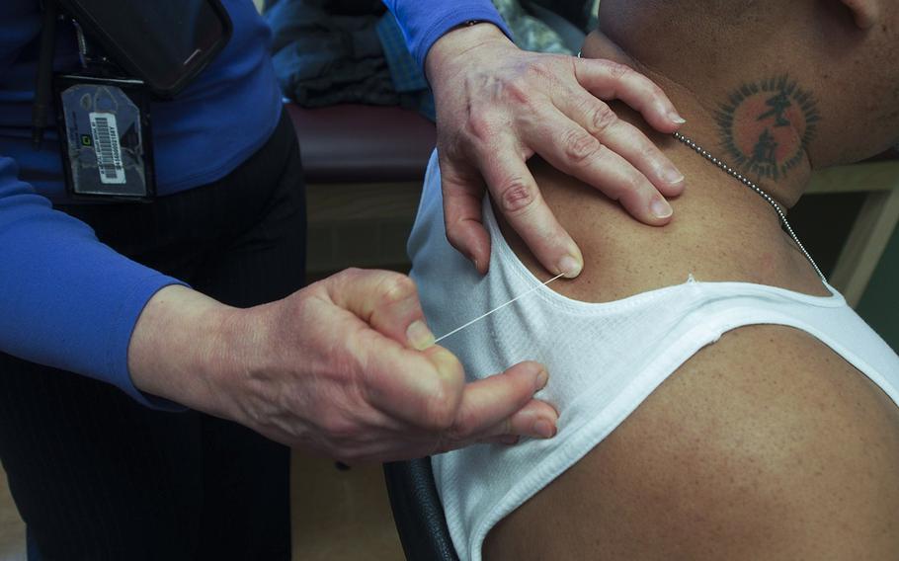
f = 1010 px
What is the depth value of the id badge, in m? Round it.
0.59 m
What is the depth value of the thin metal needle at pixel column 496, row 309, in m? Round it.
0.53 m
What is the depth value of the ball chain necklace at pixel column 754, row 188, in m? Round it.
0.55 m
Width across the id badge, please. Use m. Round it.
0.07 m
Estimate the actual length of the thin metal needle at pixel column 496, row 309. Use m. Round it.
0.08 m
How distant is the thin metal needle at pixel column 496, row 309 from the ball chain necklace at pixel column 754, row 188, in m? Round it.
0.16 m
